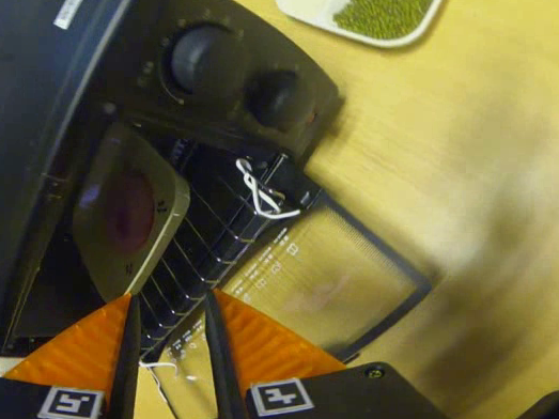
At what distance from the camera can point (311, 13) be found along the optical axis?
250mm

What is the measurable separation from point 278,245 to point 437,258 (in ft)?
0.369

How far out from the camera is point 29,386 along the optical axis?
5.8 cm

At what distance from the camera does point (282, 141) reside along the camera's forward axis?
0.224 meters

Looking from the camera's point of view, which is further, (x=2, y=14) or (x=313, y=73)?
(x=2, y=14)

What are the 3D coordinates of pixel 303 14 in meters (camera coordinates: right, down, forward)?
(0.034, -0.185, 0.255)

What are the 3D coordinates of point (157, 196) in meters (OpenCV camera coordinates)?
(-0.090, -0.010, 0.243)

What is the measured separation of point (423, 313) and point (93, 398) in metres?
0.209

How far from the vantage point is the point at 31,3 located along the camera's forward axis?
0.261m

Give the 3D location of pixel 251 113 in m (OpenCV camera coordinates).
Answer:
(-0.014, -0.060, 0.186)

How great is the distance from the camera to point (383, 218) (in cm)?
23.6

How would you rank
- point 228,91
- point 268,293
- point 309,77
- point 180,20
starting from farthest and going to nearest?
point 268,293 > point 309,77 > point 228,91 > point 180,20

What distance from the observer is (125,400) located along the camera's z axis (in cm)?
7.2

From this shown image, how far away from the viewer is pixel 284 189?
0.230m

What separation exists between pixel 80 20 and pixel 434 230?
0.811 ft

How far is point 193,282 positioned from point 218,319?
0.131 m

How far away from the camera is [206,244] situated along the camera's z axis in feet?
0.784

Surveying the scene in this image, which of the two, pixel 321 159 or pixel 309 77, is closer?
pixel 309 77

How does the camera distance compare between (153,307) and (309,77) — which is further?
(153,307)

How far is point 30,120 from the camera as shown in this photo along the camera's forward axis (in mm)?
142

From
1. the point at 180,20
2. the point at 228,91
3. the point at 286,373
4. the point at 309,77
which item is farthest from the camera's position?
the point at 309,77

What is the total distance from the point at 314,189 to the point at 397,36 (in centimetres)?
13.9

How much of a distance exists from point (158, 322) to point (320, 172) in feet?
0.612
